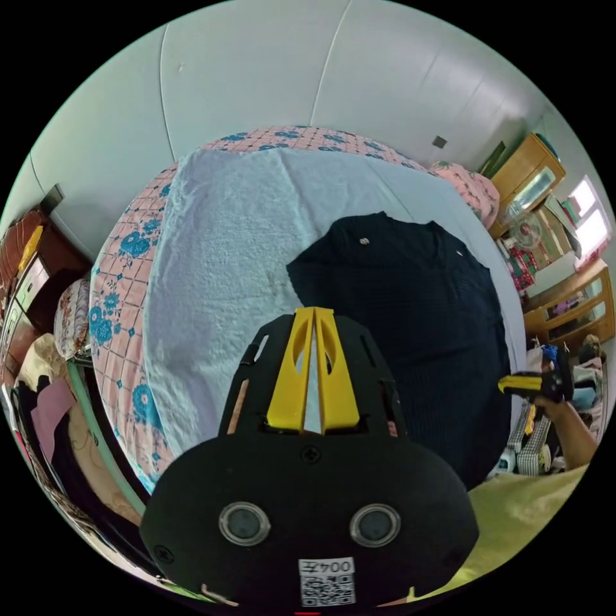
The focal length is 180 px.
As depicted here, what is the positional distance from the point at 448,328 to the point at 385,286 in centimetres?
14.9

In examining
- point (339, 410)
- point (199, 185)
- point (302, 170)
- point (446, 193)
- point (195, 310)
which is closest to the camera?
point (339, 410)

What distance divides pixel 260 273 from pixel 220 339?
4.28 inches

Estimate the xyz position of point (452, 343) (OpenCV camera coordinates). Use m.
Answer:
(0.257, 0.056, 0.266)

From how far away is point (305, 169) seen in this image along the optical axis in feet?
1.21

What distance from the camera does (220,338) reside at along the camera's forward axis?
0.21 metres

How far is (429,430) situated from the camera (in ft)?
0.72

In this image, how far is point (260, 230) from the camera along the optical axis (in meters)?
0.28

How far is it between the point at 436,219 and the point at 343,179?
0.30 meters

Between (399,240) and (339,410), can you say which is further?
(399,240)

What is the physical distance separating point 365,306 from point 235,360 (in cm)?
18.9

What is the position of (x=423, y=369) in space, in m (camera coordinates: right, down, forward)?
(0.182, 0.092, 0.249)

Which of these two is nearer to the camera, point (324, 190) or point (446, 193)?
point (324, 190)

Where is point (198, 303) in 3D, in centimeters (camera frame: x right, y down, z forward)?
(-15.3, -1.3, 22.2)

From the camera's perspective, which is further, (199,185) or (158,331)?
(199,185)

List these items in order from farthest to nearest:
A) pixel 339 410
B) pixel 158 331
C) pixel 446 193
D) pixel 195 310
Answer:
pixel 446 193 > pixel 195 310 > pixel 158 331 > pixel 339 410

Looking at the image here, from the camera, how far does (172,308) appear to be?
0.20 m

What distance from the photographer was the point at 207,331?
214 mm

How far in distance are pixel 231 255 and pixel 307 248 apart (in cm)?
11.7

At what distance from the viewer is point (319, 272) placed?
0.26 m

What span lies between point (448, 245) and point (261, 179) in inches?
19.17

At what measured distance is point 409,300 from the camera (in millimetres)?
272

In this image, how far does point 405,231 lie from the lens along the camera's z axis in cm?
35.4
